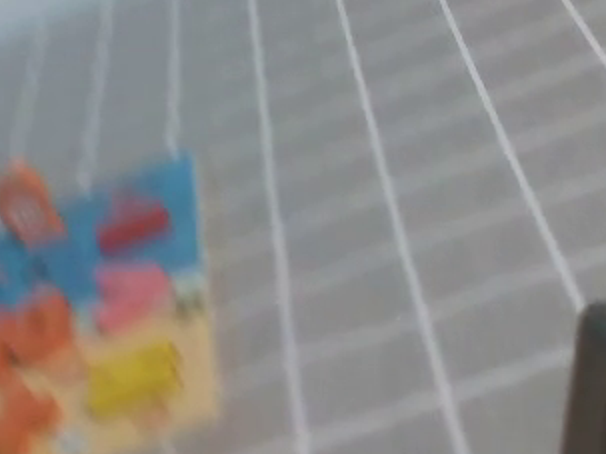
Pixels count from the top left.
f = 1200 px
Tell me which of the spot at pixel column 587, row 47 and the spot at pixel column 195, row 39 is more distant from the lens.
The spot at pixel column 195, row 39.

Distance of the spot at pixel column 511, row 377 from the lens, in inches?
14.9 in.

distance from camera to the spot at pixel column 19, row 225, in inches?
20.9 in.

What depth does the camera see the spot at pixel column 251, row 289 at, in inches?
18.2 in.

